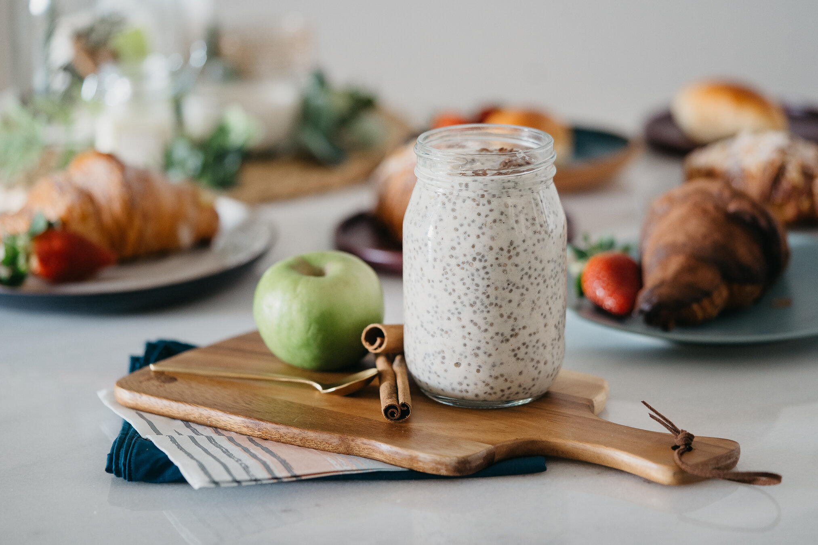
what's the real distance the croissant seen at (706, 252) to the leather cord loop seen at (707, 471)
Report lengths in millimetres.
208 millimetres
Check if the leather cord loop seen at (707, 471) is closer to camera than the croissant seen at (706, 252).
yes
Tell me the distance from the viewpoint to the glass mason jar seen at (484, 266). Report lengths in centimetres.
59.8 centimetres
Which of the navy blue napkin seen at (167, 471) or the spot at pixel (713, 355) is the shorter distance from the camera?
the navy blue napkin seen at (167, 471)
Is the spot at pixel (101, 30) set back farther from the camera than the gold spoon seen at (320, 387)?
yes
